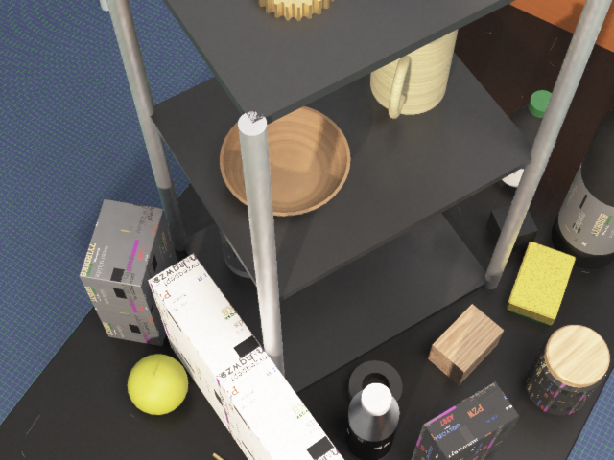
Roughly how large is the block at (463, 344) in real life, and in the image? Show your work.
Physical size ≈ 8.2 cm
Endpoints: (441, 369), (489, 318)
Size in pixels = sqrt((489 - 441)^2 + (369 - 318)^2) = 70 px
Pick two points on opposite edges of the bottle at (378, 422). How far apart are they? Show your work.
Physical size ≈ 5.1 cm
Endpoints: (347, 419), (397, 424)
Size in pixels = sqrt((397 - 347)^2 + (424 - 419)^2) = 50 px
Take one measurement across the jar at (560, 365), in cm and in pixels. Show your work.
Physical size ≈ 7.1 cm
Endpoints: (539, 351), (595, 388)
Size in pixels = sqrt((595 - 539)^2 + (388 - 351)^2) = 67 px
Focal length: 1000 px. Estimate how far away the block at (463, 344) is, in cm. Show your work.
Distance from the camera = focal length * physical size / size in pixels = 1000 * 8.2 / 70 = 117.1 cm
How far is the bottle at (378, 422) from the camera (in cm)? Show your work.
Distance from the camera = focal length * physical size / size in pixels = 1000 * 5.1 / 50 = 102.0 cm
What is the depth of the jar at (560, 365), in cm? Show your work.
Distance from the camera = focal length * physical size / size in pixels = 1000 * 7.1 / 67 = 106.0 cm
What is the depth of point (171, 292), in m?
1.013
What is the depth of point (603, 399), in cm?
185.4
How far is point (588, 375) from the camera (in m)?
1.057
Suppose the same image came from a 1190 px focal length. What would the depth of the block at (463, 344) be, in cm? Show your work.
Distance from the camera = focal length * physical size / size in pixels = 1190 * 8.2 / 70 = 139.4 cm
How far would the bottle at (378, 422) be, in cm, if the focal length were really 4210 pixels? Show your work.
Distance from the camera = focal length * physical size / size in pixels = 4210 * 5.1 / 50 = 429.4 cm
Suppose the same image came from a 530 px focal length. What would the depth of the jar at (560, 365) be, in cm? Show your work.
Distance from the camera = focal length * physical size / size in pixels = 530 * 7.1 / 67 = 56.2 cm
